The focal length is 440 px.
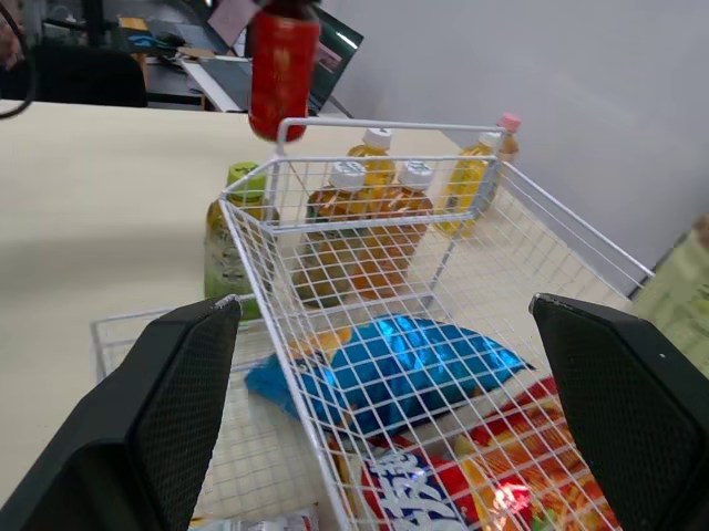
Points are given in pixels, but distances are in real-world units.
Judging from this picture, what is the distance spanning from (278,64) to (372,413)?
0.238m

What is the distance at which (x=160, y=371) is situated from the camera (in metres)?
0.064

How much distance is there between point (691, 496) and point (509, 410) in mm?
249

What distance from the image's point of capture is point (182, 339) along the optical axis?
2.78 inches

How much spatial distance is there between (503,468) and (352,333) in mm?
120

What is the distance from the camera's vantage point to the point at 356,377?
0.261 meters

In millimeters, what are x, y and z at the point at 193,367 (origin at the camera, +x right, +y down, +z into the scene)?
(-27, 17, 72)

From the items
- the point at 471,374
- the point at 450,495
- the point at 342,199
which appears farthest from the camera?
the point at 342,199

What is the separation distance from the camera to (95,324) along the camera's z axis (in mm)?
283

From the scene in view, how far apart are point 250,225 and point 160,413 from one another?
21.8 cm

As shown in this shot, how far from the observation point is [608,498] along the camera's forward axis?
7.5 centimetres

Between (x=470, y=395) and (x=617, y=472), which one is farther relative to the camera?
(x=470, y=395)

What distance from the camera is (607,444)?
75 mm

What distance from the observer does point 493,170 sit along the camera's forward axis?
0.329 metres

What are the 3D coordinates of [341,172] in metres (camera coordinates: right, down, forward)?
(-0.012, -0.079, 0.354)

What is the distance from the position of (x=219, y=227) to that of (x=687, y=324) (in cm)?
29.3

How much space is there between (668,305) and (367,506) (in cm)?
18.7

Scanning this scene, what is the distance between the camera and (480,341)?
0.307 metres

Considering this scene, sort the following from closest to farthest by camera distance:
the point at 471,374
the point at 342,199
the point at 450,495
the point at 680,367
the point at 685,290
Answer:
1. the point at 680,367
2. the point at 685,290
3. the point at 450,495
4. the point at 471,374
5. the point at 342,199

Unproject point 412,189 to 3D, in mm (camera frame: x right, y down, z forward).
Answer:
(51, -71, 395)

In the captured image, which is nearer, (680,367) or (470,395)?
(680,367)

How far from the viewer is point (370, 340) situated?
10.97 inches

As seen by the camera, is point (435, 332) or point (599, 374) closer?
point (599, 374)
